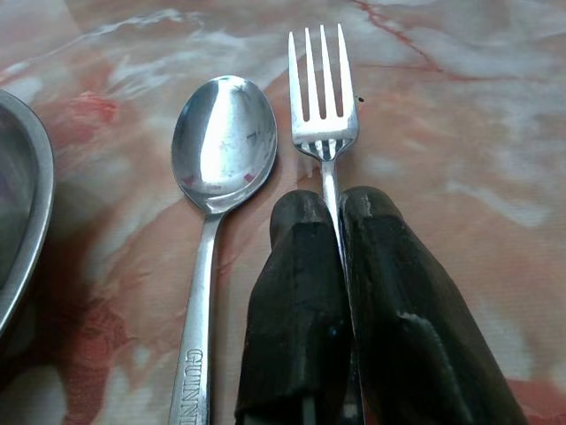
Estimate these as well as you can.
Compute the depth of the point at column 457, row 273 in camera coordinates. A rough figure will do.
10 cm
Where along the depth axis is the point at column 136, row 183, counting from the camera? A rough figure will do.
14 cm
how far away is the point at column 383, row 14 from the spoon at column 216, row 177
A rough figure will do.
15 cm
